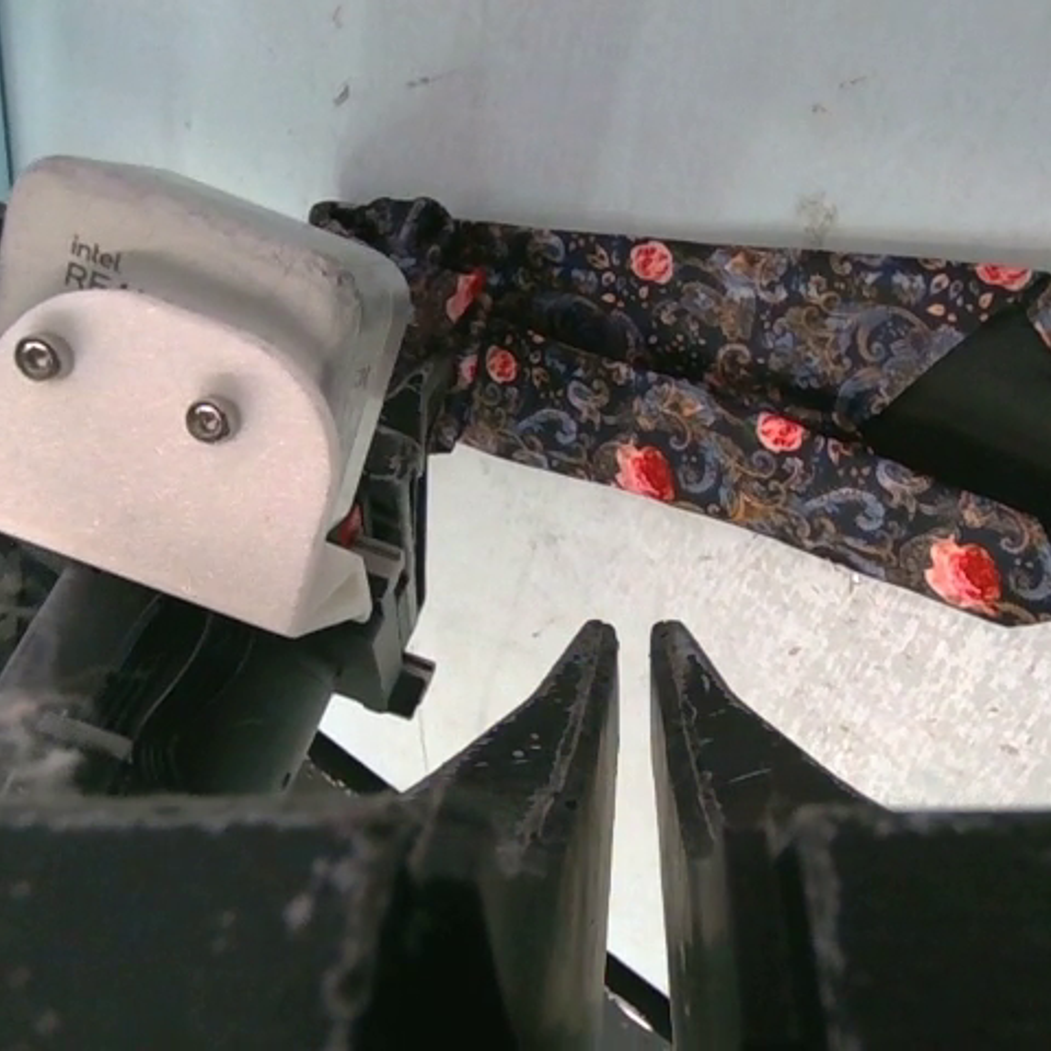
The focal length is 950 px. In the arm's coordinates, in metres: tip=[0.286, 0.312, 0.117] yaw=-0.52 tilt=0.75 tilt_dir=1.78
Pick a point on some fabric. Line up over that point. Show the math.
Fabric: pixel (874, 406)
Where the gripper would land: (844, 480)
Error right in the image ≈ 0.004 m
Error up in the image ≈ 0.017 m
Image right, in the arm's axes = (cos(yaw), sin(yaw)) = (cos(-0.52), sin(-0.52)) = (0.868, -0.497)
Image up, in the arm's axes = (-sin(yaw), cos(yaw)) = (0.497, 0.868)
Move = error right × image right + error up × image up = 0.004 × (0.868, -0.497) + 0.017 × (0.497, 0.868) = (0.012, 0.013) m
Target = tip + move = (0.286, 0.312) + (0.012, 0.013) = (0.298, 0.325) m
Distance to move = √(0.012² + 0.013²) = 0.018 m
Already lined up (within 0.02 m)? 0.018 < 0.02, so yes
